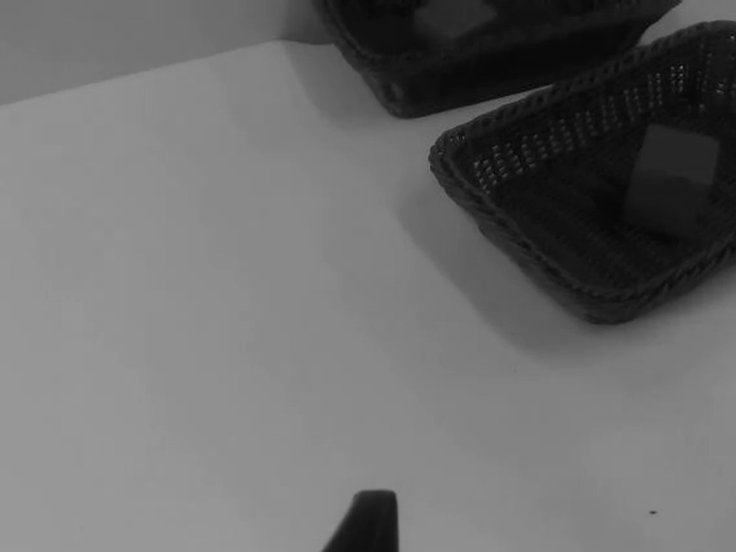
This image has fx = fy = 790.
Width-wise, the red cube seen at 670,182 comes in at 4.8 cm.
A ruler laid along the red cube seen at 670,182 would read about 6.8 cm.
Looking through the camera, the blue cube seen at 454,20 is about 63.2 cm away.
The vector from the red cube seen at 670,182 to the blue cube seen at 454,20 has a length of 23.4 cm.
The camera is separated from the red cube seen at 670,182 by 51.1 cm.
